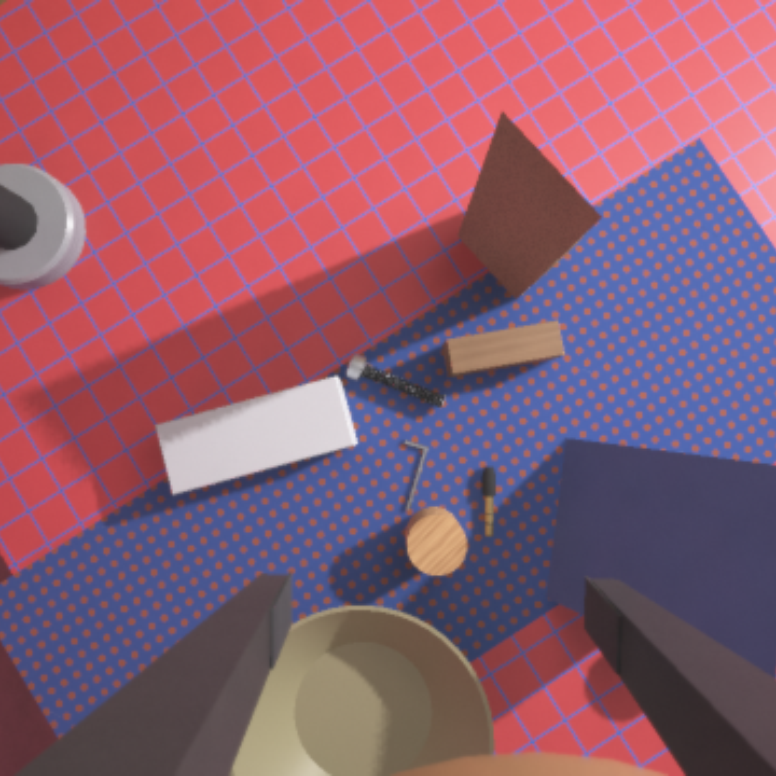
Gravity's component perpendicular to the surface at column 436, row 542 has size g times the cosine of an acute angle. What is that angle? 0°
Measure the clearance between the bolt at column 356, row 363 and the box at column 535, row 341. 13 mm
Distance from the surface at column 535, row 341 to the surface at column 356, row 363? 126 mm
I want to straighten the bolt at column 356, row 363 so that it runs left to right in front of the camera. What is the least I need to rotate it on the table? 22°
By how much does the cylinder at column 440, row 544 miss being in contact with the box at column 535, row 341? 96 mm
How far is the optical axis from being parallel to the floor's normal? 3°
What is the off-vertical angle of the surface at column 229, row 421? 90°
